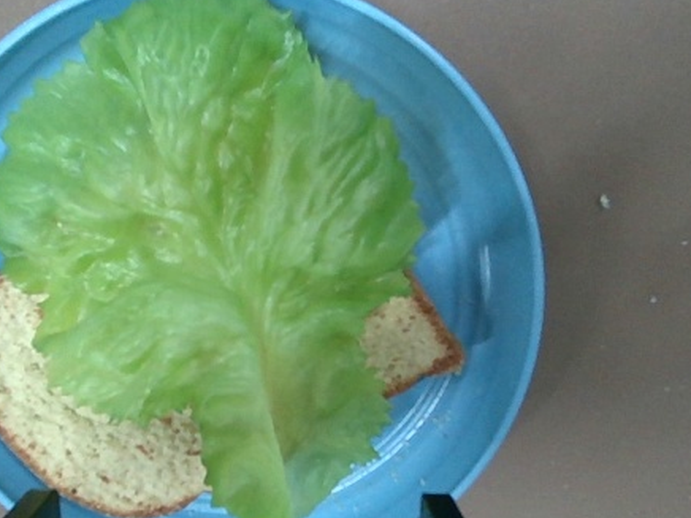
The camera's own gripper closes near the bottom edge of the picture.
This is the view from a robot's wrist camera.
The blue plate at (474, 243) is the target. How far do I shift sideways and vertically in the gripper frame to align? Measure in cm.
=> Move the gripper 6.9 cm to the right and 6.9 cm up.
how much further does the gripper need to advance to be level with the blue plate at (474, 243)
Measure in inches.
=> 1.4 in ahead.
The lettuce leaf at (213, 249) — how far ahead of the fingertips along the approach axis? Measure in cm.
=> 0.9 cm more.
